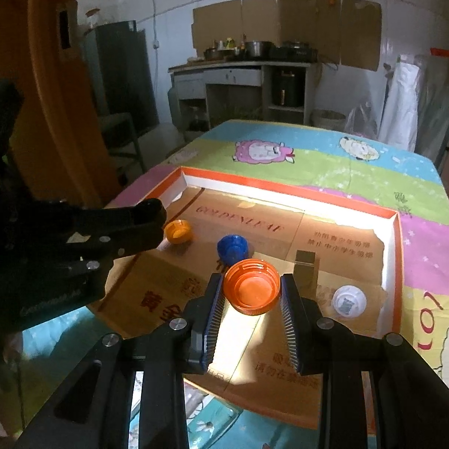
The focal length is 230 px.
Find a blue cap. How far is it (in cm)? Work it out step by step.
Pixel: (232, 247)
Edge pixels: (218, 256), (247, 241)
Span in pixels = √((247 - 218)² + (256 - 241)²) = 33 px
Physical span ≈ 3.2 cm
Depth = focal length · physical span / span in pixels = 230 · 3.2 / 33 = 22.3 cm
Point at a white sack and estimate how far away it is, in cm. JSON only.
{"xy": [401, 107], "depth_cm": 98.5}
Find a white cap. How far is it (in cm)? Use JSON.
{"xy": [348, 301], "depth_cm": 17.3}
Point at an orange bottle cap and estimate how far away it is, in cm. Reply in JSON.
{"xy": [253, 290], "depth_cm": 12.2}
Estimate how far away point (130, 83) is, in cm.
205.1
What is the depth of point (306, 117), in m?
1.55
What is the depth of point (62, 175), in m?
0.24
